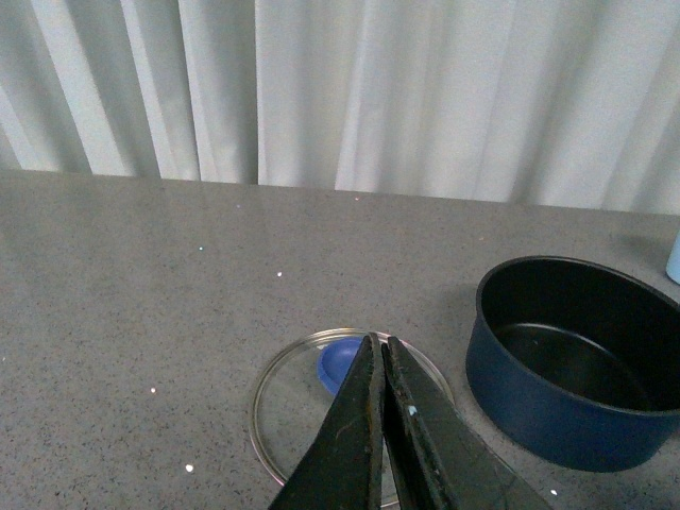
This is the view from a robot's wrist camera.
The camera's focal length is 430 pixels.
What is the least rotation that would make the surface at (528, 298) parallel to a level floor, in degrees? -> 90
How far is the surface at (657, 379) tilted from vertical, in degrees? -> 3
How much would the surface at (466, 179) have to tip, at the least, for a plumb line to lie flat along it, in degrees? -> 5
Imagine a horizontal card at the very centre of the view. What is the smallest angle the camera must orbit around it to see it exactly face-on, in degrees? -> 57
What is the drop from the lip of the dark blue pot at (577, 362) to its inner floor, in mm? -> 81
